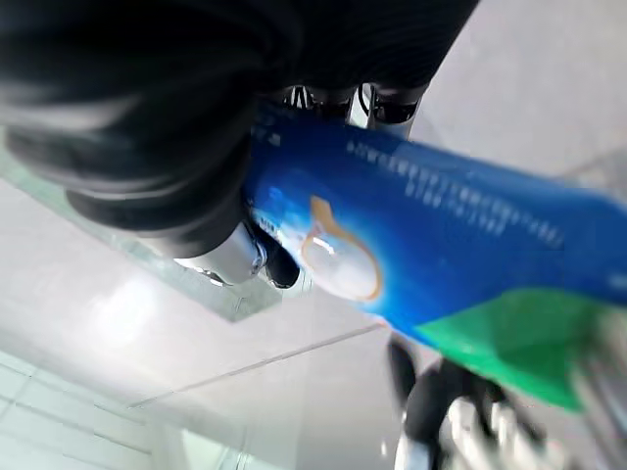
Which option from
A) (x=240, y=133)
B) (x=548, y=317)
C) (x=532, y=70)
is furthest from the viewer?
(x=532, y=70)

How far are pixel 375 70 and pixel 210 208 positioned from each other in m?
0.06

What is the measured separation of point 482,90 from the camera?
40.7 cm

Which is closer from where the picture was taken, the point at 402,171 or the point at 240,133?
the point at 240,133

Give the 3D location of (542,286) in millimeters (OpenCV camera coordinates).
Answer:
(72, 11, 90)

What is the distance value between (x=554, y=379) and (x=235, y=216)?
11.1cm

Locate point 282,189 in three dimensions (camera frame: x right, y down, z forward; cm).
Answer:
(-0.4, -1.9, 9.7)

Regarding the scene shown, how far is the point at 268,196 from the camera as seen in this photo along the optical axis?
3.86 inches

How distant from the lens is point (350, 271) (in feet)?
0.36

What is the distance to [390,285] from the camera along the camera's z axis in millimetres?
107

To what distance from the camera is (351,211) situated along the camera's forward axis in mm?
101

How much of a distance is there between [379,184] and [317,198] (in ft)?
0.07

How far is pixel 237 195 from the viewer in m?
0.09

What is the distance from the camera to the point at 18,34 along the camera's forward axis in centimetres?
3.9

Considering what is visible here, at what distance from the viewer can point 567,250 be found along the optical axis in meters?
0.09

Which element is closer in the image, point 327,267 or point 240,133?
point 240,133

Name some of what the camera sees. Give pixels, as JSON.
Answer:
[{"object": "tube", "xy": [441, 235]}]

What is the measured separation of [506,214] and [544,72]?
1.391 ft
